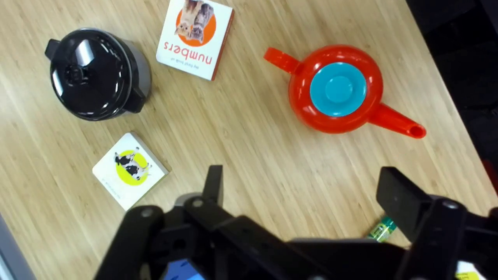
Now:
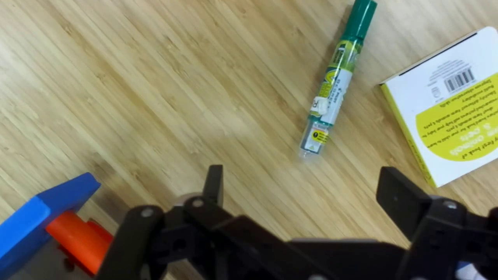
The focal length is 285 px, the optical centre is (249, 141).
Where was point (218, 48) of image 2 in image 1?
[308, 199]
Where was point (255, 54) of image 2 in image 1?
[328, 209]
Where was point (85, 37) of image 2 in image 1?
[236, 169]
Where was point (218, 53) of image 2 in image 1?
[307, 201]
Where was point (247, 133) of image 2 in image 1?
hidden
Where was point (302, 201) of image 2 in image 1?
out of view
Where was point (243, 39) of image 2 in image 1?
[324, 199]
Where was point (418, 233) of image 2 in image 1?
on the gripper
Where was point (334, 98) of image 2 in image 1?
hidden
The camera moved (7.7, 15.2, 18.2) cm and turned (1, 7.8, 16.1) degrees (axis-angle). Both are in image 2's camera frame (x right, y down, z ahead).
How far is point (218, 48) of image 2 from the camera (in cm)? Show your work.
In image 1: (308, 199)
Lens distortion: small
Corrected for the turn = (308, 199) rotated by (-1, -7.8, -16.1) degrees = (283, 190)
Parallax in y = 190 - 48 = 142 px
Pixels from centre = 190 - 141 = 49 px
Depth = (focal length * move down - pixels from centre * move ahead) / parallax = (285 * 15.2 - 49 * 18.2) / 142 = (4332 - 891.8) / 142 = 3440.2 / 142 = 24.2 cm
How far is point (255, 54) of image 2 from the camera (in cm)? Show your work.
In image 1: (328, 209)
Lens distortion: small
Corrected for the turn = (328, 209) rotated by (-1, -7.8, -16.1) degrees = (304, 193)
Parallax in y = 193 - 54 = 139 px
Pixels from centre = 193 - 141 = 52 px
Depth = (focal length * move down - pixels from centre * move ahead) / parallax = (285 * 15.2 - 52 * 18.2) / 139 = (4332 - 946.4) / 139 = 3385.6 / 139 = 24.4 cm
